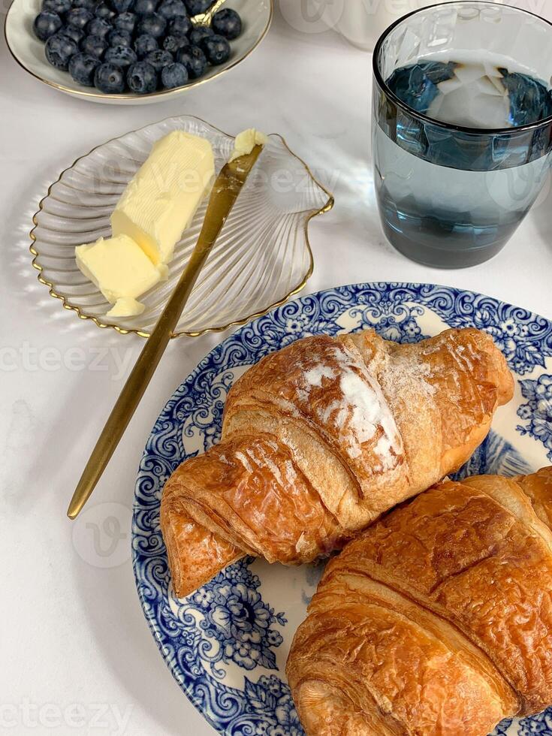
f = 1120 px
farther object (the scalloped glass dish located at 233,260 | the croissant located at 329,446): scalloped glass dish
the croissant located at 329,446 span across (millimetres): 61
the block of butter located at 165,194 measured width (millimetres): 28
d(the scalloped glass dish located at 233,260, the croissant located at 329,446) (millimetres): 123
